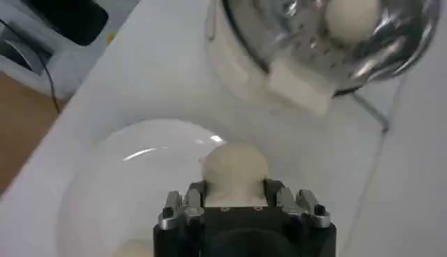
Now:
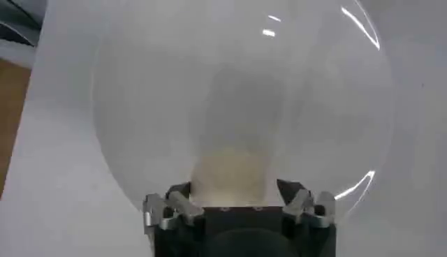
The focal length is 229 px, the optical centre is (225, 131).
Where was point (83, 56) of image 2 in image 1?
[67, 159]
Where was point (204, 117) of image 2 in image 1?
[132, 218]
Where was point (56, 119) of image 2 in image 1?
[33, 195]
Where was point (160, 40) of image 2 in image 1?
[120, 165]
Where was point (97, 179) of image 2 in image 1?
[44, 242]
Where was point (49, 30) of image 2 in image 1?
[51, 136]
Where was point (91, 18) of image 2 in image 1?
[82, 136]
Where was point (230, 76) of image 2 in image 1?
[157, 195]
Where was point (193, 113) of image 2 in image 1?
[125, 214]
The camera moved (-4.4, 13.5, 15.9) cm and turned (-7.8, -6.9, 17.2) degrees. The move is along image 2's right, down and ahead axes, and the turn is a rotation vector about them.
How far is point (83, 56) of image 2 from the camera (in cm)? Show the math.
Same point in image 1: (67, 159)
Lens distortion: small
With the camera's turn undone = (67, 159) rotated by (7.8, 6.9, -17.2) degrees = (116, 165)
Parallax in y = 165 - 56 = 109 px
Pixels from centre = 165 - 131 = 34 px
Depth = (focal length · move down - pixels from centre · move ahead) / parallax = (229 · 13.5 - 34 · 15.9) / 109 = (3091.5 - 540.6) / 109 = 2550.9 / 109 = 23.4 cm
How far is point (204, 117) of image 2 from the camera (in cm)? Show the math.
Same point in image 1: (132, 218)
Lens distortion: small
With the camera's turn undone = (132, 218) rotated by (7.8, 6.9, -17.2) degrees = (189, 200)
Parallax in y = 200 - 117 = 83 px
Pixels from centre = 200 - 131 = 69 px
Depth = (focal length · move down - pixels from centre · move ahead) / parallax = (229 · 13.5 - 69 · 15.9) / 83 = (3091.5 - 1097.1) / 83 = 1994.4 / 83 = 24.0 cm
